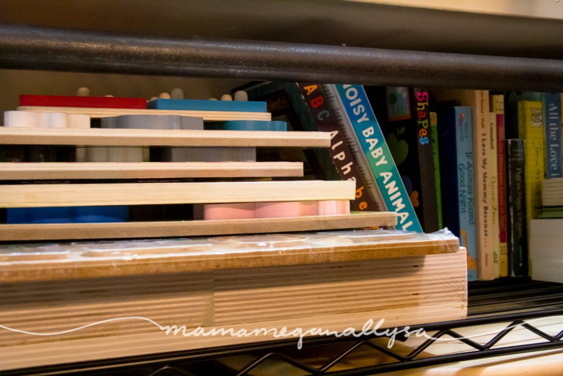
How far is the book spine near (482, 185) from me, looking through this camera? 88 cm
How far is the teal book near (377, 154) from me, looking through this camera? 81 cm
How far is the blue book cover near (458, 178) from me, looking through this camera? 88 cm
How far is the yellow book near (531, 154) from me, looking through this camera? 91 cm
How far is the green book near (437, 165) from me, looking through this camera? 88 cm
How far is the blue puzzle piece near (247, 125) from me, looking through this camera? 70 cm
